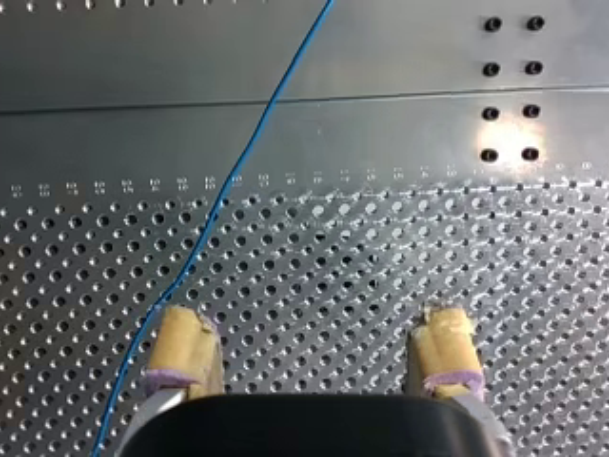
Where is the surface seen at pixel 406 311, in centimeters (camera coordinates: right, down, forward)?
(7.9, 6.5, 44.4)

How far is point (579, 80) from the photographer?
1.362ft

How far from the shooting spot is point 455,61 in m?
0.41

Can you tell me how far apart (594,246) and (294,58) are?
267mm

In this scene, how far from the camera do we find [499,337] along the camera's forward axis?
450mm

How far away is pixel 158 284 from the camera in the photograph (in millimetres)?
435

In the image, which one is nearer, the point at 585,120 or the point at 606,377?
the point at 585,120

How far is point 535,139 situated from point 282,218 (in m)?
0.20

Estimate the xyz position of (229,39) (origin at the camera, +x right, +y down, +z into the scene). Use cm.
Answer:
(-5.2, -13.2, 40.4)

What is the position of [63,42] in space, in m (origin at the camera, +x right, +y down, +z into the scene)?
(-0.166, -0.128, 0.402)

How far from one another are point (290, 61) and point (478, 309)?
0.772 ft

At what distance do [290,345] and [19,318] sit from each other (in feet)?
0.68

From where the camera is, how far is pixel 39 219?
424 millimetres

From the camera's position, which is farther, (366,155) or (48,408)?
(48,408)

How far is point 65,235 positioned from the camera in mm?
430

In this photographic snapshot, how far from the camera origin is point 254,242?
432 millimetres

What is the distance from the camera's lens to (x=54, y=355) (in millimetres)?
444

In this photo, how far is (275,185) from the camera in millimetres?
424

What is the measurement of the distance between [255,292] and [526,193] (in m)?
0.22

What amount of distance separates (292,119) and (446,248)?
0.15 metres
